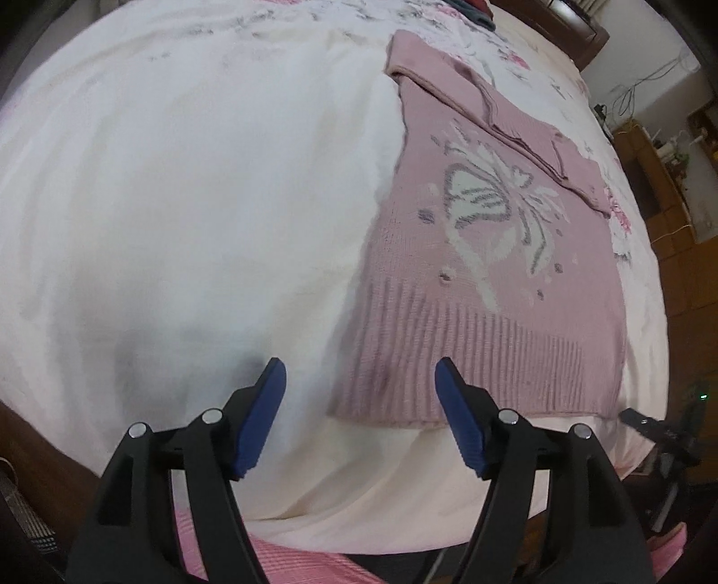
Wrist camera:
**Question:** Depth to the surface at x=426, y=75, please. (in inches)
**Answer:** 10.9

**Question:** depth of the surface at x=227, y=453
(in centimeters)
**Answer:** 6.0

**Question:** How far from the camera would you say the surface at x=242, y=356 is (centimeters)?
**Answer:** 13.1

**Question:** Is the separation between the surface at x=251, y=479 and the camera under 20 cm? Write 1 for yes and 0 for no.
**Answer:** 1

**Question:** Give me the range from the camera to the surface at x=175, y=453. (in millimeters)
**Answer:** 55

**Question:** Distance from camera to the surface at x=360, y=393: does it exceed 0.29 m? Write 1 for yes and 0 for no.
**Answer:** 0

